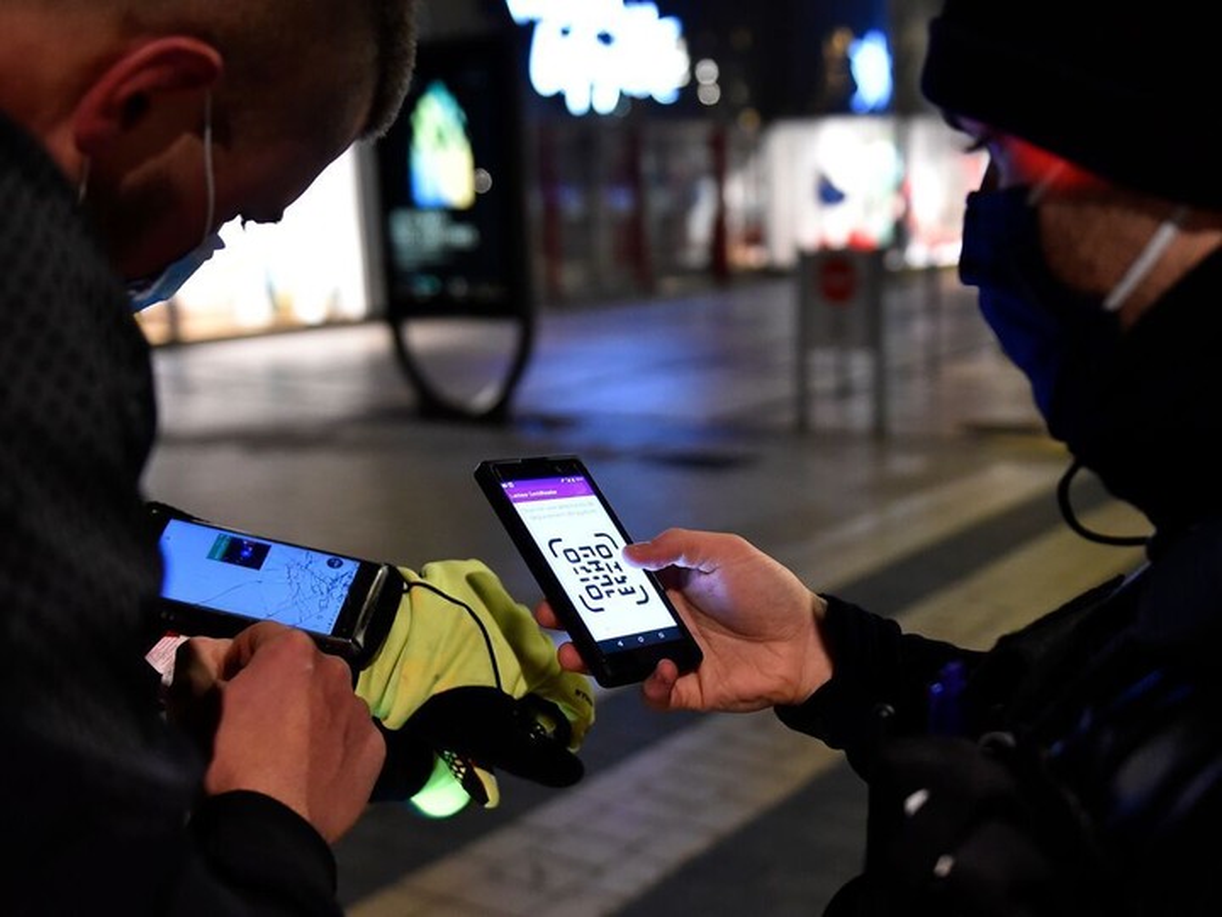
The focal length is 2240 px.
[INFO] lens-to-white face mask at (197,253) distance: 114.4 cm
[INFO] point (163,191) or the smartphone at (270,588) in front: point (163,191)
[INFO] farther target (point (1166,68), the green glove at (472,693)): the green glove at (472,693)
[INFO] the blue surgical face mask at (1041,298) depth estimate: 116.5 cm
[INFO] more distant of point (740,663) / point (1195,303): point (740,663)
